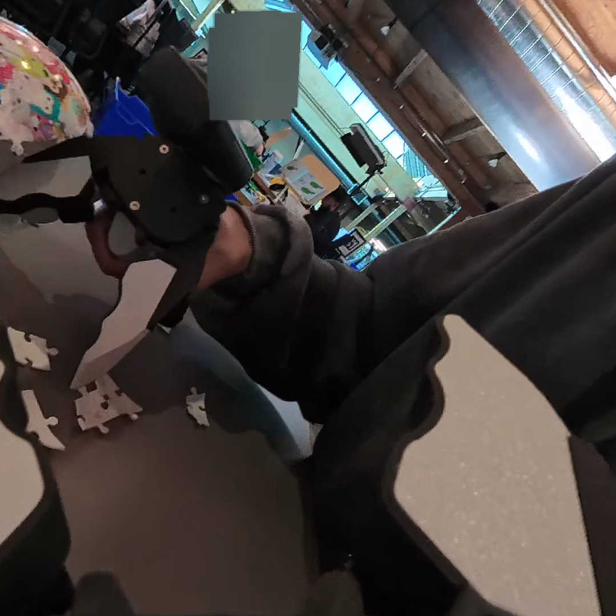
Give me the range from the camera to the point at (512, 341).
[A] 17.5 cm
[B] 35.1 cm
B
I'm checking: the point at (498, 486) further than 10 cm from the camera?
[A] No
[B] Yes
A
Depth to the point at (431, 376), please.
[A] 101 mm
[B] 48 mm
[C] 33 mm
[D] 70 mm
A
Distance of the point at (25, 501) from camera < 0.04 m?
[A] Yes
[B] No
B
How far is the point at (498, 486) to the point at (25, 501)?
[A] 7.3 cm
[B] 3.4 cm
A
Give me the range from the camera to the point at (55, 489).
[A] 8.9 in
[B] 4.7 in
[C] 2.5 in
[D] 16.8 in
C
